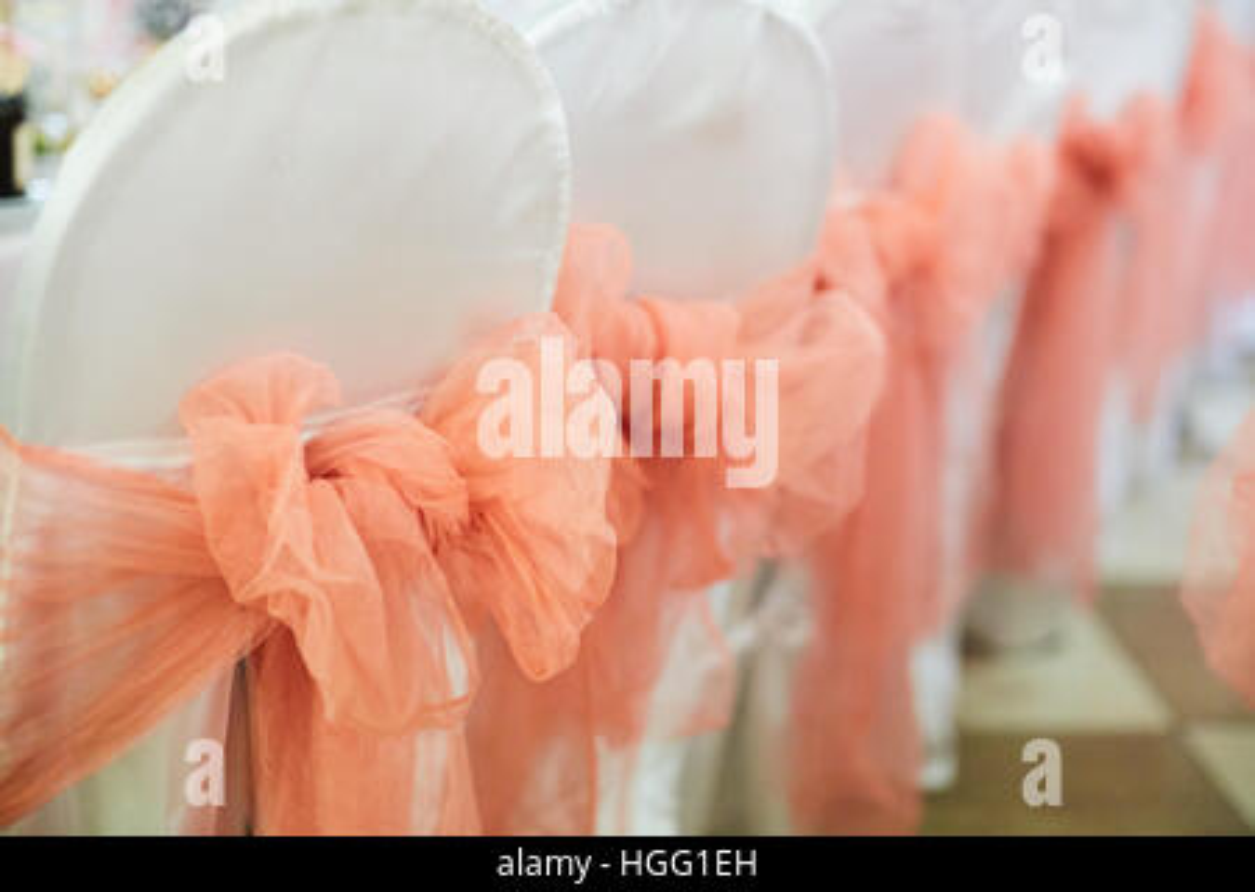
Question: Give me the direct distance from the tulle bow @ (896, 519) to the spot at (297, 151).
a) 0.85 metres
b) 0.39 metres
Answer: a) 0.85 metres

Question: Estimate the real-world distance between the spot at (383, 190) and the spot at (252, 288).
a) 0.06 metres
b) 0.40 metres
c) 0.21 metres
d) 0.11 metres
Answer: d) 0.11 metres

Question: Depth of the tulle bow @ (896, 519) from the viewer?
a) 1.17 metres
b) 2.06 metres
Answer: b) 2.06 metres

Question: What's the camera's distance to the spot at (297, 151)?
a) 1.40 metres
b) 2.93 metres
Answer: a) 1.40 metres

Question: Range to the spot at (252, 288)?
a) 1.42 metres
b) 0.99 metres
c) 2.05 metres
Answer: a) 1.42 metres

